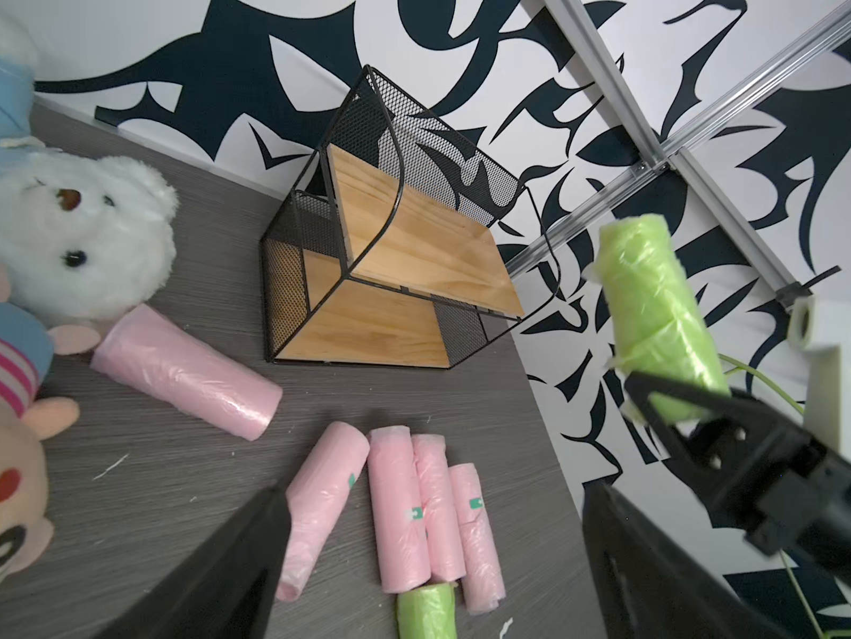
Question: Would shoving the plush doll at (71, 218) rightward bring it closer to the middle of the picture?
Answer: yes

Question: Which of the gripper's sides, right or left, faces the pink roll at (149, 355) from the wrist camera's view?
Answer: left

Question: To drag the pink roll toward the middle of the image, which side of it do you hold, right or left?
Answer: right

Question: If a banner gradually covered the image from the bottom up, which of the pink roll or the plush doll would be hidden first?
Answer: the pink roll

